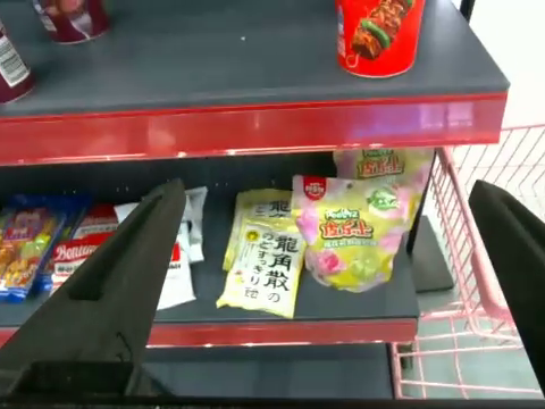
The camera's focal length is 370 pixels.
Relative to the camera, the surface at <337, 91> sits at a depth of 29.3 centimetres.
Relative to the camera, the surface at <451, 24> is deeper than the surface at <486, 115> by 6.8 centimetres.
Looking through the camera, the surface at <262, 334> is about 61.8 centimetres away.
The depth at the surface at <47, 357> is 6.7 centimetres.
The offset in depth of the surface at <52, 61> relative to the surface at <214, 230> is -35.6 centimetres.
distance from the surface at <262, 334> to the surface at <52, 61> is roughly 47.3 centimetres
